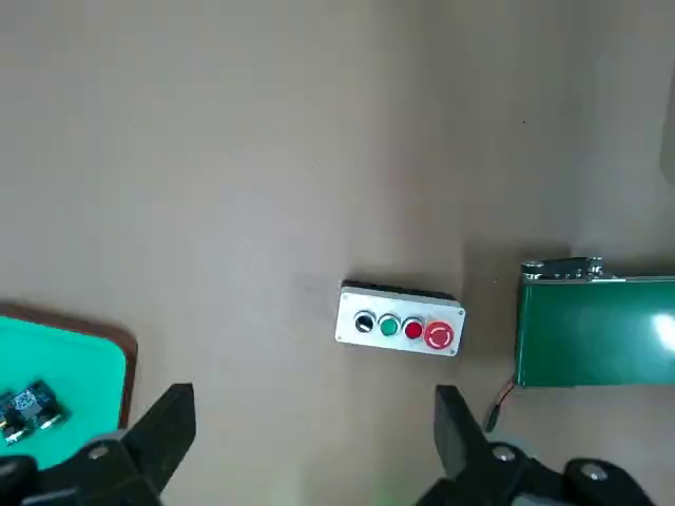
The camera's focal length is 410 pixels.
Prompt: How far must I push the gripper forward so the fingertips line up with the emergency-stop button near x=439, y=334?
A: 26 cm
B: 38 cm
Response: B

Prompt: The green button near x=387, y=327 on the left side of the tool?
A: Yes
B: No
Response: B

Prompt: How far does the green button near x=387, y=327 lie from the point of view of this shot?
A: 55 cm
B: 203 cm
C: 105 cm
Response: A

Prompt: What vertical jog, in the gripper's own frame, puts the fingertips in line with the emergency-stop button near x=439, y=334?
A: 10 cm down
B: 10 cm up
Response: A

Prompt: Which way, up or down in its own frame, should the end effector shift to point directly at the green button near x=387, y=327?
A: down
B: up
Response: A

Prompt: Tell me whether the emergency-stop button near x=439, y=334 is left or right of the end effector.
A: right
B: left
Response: A

